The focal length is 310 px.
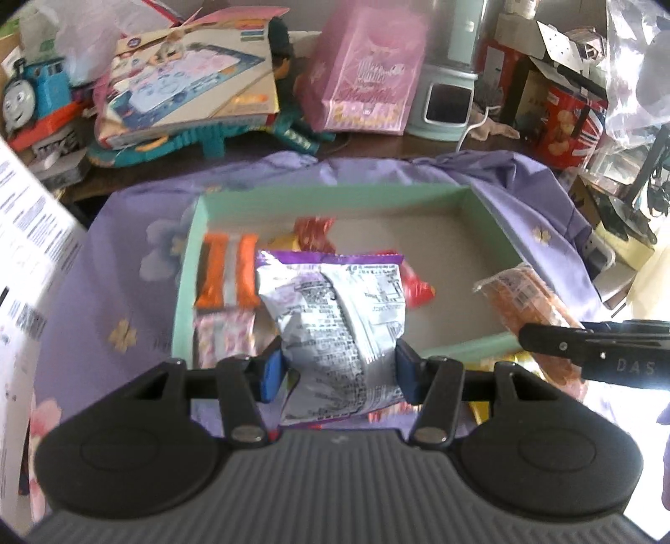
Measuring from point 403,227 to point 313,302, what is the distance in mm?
311

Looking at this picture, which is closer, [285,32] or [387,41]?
[387,41]

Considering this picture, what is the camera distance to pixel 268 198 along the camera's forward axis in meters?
0.376

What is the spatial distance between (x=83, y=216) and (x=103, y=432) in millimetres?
604

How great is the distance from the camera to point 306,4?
54.9cm

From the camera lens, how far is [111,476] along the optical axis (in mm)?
37

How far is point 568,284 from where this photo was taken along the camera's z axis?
1.289ft

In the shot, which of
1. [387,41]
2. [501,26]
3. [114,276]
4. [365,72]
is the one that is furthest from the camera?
[501,26]

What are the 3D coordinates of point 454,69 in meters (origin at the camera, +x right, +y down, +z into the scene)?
(0.240, -0.406, 0.509)

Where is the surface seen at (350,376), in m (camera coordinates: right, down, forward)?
(0.006, 0.047, 0.128)

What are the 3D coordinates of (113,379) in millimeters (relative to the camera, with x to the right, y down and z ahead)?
(-227, 113, 239)

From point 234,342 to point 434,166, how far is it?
0.483 meters

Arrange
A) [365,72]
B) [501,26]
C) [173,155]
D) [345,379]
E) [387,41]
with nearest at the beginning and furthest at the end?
[345,379] < [387,41] < [365,72] < [173,155] < [501,26]

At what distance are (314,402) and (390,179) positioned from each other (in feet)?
1.449

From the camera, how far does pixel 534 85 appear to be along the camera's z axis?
2.103 ft

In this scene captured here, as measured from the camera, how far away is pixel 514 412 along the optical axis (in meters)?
0.061

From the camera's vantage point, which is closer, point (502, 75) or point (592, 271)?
point (592, 271)

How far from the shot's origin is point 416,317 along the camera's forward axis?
32.9 cm

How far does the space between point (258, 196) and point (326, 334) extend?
11.06 inches

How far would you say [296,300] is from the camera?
0.141 meters

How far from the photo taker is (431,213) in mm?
444

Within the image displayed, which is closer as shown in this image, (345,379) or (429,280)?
(345,379)

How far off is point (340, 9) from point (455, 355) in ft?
1.689
